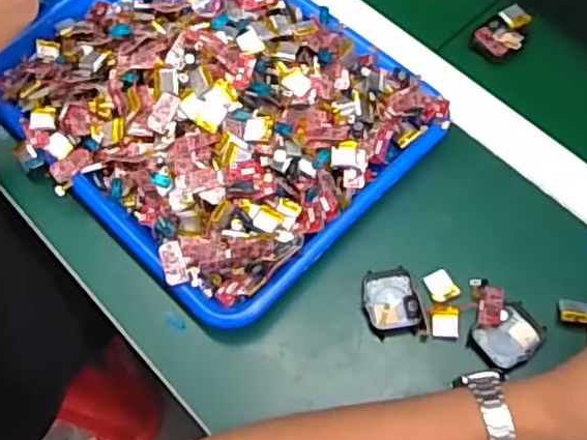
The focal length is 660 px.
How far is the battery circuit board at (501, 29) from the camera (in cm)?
56.6
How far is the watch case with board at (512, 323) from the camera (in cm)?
45.5
